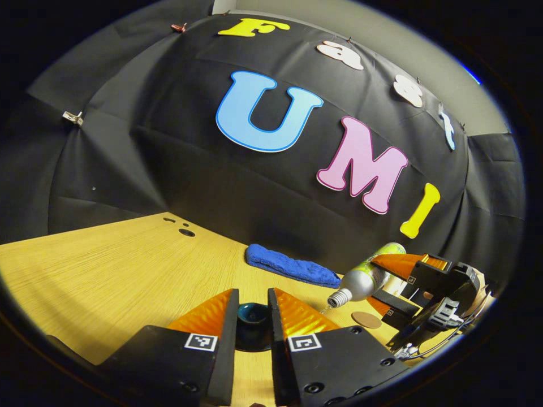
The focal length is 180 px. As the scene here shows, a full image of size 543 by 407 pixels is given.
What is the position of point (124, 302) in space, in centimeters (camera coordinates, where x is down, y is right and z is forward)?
(13.8, -17.7, 13.4)

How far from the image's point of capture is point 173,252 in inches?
14.22

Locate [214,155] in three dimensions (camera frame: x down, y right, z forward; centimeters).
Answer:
(-19.2, -19.5, 59.6)

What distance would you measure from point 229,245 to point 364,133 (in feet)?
2.362

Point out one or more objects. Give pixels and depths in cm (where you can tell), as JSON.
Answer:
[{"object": "dark teal teacup lid", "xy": [253, 318], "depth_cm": 10.6}, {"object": "bottle", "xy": [365, 277]}]

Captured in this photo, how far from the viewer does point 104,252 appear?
0.204 metres

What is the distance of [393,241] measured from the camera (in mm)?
690

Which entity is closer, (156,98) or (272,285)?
(272,285)

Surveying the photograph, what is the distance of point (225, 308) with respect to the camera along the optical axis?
0.100 m

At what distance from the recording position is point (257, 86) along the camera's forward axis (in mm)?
547

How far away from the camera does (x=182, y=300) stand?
8.26 inches

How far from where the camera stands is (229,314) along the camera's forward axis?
0.092 m

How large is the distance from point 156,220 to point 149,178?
19.9 cm

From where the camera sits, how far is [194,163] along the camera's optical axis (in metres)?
0.597

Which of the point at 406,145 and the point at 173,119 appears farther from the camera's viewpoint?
the point at 406,145

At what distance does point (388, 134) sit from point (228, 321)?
0.875 m

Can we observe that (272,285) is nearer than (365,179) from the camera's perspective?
Yes

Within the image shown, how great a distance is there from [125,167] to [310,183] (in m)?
0.696
